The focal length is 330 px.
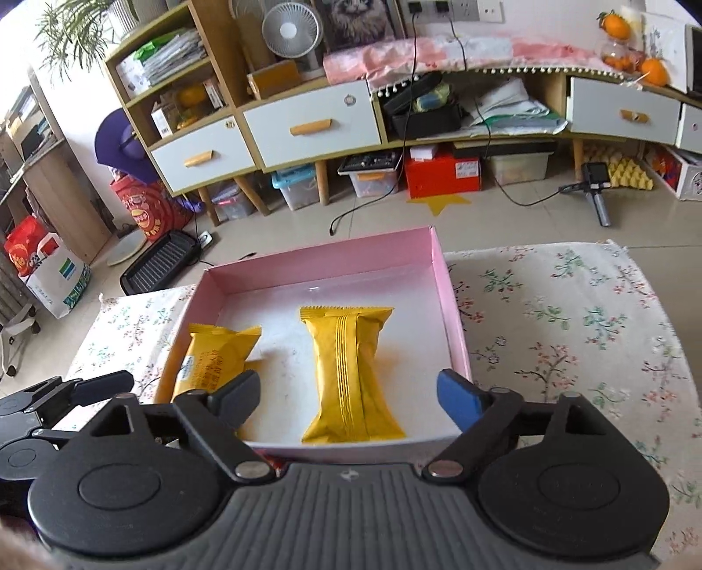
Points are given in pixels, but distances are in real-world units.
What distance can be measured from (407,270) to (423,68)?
0.63m

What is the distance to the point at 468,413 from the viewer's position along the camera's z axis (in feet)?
0.32

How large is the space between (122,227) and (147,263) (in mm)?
653

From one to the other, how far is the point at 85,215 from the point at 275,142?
4.368 feet

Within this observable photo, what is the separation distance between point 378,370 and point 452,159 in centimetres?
76.7

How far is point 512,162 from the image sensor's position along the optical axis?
0.83 metres

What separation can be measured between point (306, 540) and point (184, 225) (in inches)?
54.12

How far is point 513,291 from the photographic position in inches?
10.56

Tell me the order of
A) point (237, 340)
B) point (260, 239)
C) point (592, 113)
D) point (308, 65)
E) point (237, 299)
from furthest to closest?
point (260, 239)
point (308, 65)
point (592, 113)
point (237, 299)
point (237, 340)

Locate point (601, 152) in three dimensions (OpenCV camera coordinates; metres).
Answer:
(0.807, -0.440, 0.760)

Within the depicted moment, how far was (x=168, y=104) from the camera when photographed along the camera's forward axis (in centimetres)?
81.5

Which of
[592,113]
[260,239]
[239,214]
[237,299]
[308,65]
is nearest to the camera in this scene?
[237,299]

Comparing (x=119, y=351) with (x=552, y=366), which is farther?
(x=119, y=351)

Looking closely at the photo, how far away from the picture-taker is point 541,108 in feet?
2.24

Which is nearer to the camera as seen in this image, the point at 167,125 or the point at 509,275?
the point at 509,275

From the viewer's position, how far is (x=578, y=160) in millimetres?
769

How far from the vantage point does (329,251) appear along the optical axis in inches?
12.21

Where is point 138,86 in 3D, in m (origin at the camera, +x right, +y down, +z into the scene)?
(-0.654, -0.626, 0.714)

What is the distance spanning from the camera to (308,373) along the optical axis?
0.855 feet

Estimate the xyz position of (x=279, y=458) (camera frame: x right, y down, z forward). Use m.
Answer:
(-0.045, 0.108, 0.181)

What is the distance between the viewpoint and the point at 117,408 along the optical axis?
2.74 inches

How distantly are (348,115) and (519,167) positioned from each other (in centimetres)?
52.0

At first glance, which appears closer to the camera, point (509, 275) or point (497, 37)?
point (509, 275)
